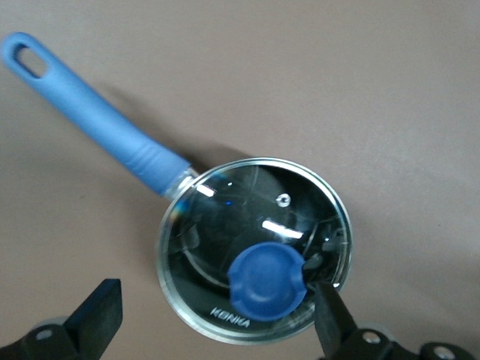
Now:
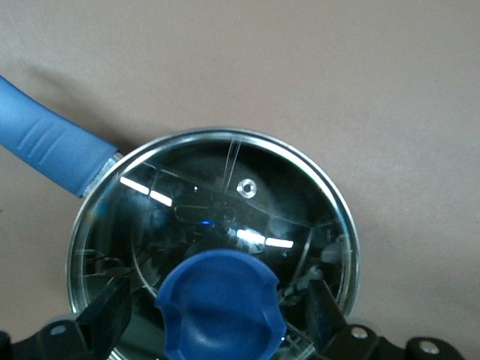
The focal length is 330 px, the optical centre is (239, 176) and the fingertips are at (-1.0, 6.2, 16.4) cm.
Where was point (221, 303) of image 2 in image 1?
[267, 275]
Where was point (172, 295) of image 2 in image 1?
[239, 268]
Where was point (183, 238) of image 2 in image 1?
[236, 230]
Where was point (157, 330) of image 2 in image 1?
[205, 291]
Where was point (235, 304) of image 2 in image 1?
[276, 275]
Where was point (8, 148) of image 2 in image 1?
[122, 163]
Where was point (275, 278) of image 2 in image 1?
[302, 260]
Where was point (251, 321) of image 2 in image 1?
[285, 287]
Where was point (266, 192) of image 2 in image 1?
[294, 201]
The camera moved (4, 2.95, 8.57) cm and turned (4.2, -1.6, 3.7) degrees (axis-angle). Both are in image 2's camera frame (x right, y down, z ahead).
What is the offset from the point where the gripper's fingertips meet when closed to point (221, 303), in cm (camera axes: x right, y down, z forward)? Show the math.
Same point in image 1: (267, 275)
Lens distortion: small
With the camera's turn undone = (267, 275) rotated by (-4.2, 1.6, -3.7) degrees = (284, 300)
Parallax in x = 284 - 221 = 63 px
Pixels from centre = 284 - 239 = 45 px
Depth = (focal length × move right - pixels from centre × move ahead) / parallax = (330 × 4 - 45 × 8.57) / 63 = (1320 - 385.65) / 63 = 934.35 / 63 = 14.8 cm
Right of the camera = (x - centre x) × depth / focal length = (221 - 239) × 14.8 / 330 = -0.8 cm
Down from the camera = (y - centre y) × depth / focal length = (303 - 176) × 14.8 / 330 = 5.7 cm
From the fingertips = (right, down, depth) - fingertips = (-0.8, 5.7, 14.8) - (-1.0, 6.2, 16.4) = (0.2, -0.5, -1.6) cm
Would the fingertips close on that exact spot? yes
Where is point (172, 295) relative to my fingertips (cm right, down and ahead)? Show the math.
Same point in image 1: (239, 268)
Lens distortion: small
With the camera's turn undone = (239, 268) rotated by (-4.2, 1.6, -3.7) degrees = (255, 294)
Parallax in x = 255 - 172 = 83 px
Pixels from centre = 255 - 239 = 16 px
Depth = (focal length × move right - pixels from centre × move ahead) / parallax = (330 × 4 - 16 × 8.57) / 83 = (1320 - 137.12) / 83 = 1182.88 / 83 = 14.3 cm
Right of the camera = (x - centre x) × depth / focal length = (172 - 239) × 14.3 / 330 = -2.9 cm
Down from the camera = (y - centre y) × depth / focal length = (295 - 176) × 14.3 / 330 = 5.2 cm
From the fingertips = (right, down, depth) - fingertips = (-2.9, 5.2, 14.3) - (-1.0, 6.2, 16.4) = (-1.9, -1.0, -2.1) cm
Would the fingertips close on that exact spot? maybe
